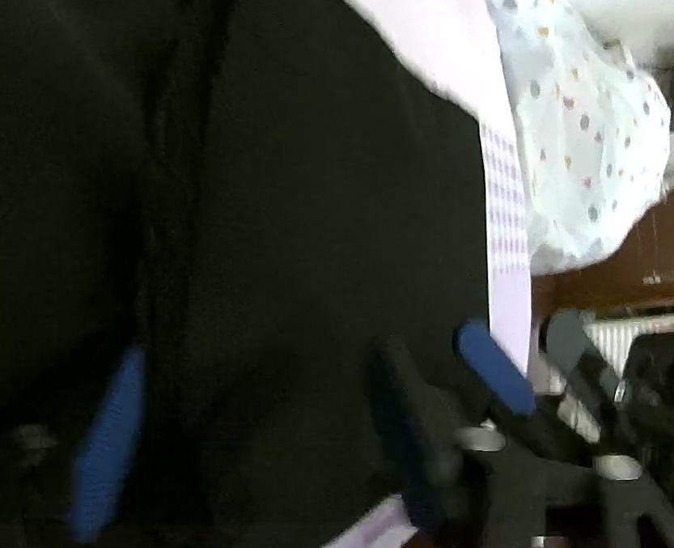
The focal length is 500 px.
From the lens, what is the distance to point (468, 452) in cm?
8.8

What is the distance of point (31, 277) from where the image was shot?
89mm

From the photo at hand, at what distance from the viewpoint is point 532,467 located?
84 mm

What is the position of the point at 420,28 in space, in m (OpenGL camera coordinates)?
(0.066, 0.174, -0.326)

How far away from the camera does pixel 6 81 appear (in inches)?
3.06

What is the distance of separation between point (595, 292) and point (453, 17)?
3.370m

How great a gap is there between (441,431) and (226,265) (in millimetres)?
73

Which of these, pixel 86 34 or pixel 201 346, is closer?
pixel 86 34

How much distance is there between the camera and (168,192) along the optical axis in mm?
118

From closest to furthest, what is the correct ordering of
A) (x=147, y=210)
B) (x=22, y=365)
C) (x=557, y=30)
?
(x=22, y=365), (x=147, y=210), (x=557, y=30)

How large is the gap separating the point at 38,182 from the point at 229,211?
56 millimetres

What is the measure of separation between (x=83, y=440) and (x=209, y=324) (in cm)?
6.1

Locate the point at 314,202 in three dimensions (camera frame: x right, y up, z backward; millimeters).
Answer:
(-8, 24, -167)

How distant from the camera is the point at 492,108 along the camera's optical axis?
1.574 feet

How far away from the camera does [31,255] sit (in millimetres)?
89

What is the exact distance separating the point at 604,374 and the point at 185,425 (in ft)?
0.462

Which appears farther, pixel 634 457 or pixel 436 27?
pixel 436 27

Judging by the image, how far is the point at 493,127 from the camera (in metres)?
0.476

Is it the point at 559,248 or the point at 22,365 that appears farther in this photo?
the point at 559,248

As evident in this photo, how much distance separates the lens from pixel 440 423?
3.72 inches

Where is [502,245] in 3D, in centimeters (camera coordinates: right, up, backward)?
(15.9, 2.3, -45.6)

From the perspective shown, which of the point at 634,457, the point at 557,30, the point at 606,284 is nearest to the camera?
the point at 634,457

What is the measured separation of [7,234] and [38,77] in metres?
0.034
